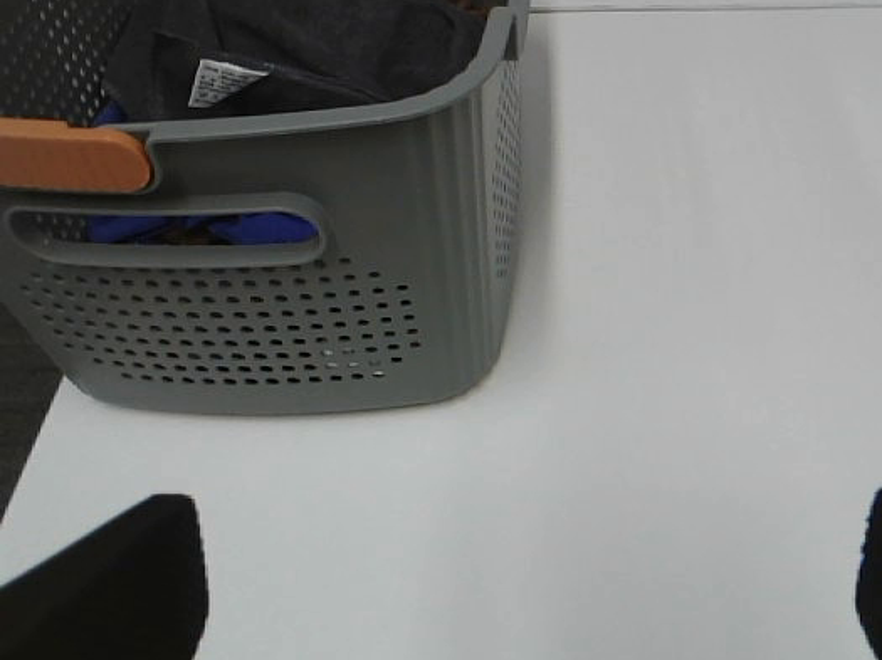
the white label at 227,81 lateral offset (cm; use signs: + is right): -15
end effector lateral offset to the grey basket at 338,303 (cm; positive means right): -8
TCP correction for the towel at 321,36 (cm; use signs: + is right and up): [-12, 6]
